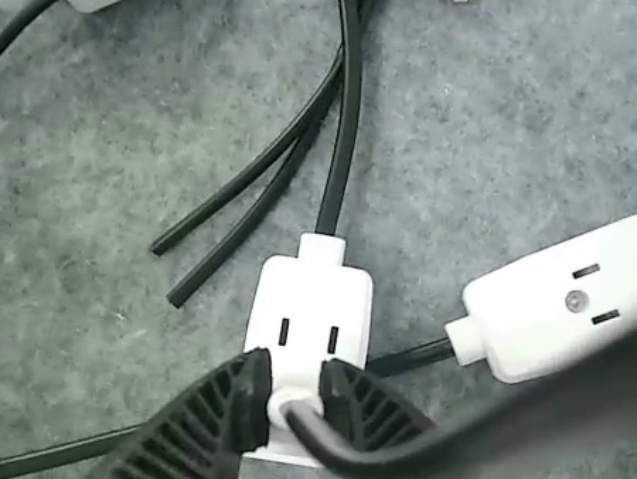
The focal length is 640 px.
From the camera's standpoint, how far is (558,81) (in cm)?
18.2

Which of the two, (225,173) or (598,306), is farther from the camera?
(225,173)

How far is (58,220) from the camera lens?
0.17 m

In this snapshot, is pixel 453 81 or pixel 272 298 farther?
pixel 453 81

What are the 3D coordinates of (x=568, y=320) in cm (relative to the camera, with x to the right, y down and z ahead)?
(5.9, 1.9, 15.1)

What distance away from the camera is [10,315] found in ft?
0.54

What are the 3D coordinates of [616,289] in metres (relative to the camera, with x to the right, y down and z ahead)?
(0.070, 0.012, 0.151)

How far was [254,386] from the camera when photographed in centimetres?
11.8

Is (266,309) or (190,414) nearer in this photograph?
(190,414)

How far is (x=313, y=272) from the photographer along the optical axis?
152 millimetres

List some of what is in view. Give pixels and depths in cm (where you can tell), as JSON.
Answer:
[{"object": "white plug", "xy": [288, 410]}, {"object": "socket", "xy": [317, 315], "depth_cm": 14.8}]

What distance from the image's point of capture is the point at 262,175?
0.18 m

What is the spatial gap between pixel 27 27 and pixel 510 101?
0.14 metres

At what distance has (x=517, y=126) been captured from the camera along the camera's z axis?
179 mm

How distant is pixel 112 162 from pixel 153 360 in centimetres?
5.5

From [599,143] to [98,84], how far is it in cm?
13.9

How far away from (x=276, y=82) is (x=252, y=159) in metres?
0.02

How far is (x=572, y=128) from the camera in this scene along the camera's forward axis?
180 mm
